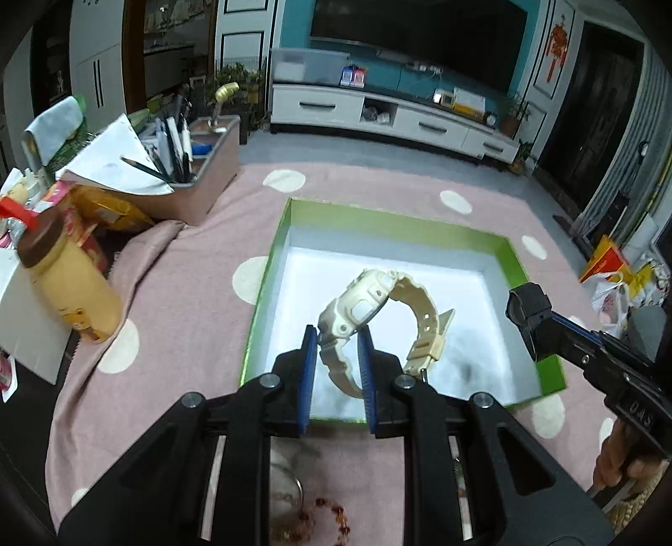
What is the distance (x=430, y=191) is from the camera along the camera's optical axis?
461mm

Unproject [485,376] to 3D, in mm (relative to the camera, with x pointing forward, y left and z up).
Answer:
(225, -161, -119)

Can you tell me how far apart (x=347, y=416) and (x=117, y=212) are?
0.34 metres

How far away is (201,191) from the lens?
297 mm

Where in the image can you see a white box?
(21, 319)

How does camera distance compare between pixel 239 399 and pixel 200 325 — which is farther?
pixel 200 325

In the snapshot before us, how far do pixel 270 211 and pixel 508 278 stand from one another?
0.33 metres

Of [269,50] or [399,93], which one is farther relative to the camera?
[399,93]

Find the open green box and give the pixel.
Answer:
(269,286)

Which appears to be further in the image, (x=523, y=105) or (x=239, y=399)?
(x=523, y=105)

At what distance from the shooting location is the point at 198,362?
201mm

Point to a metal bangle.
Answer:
(294,489)

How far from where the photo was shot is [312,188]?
40.1 centimetres

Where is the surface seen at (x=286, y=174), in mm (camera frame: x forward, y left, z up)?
(418, 85, 156)

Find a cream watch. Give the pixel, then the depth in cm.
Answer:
(363, 303), 10.6 cm

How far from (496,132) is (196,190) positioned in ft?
7.32

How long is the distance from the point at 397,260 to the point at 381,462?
230 mm

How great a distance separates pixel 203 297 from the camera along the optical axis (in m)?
0.25

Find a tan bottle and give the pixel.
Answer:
(72, 290)

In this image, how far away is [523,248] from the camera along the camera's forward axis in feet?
1.31

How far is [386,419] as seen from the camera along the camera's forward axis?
0.06m

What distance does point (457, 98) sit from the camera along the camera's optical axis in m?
1.63

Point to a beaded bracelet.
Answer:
(324, 515)
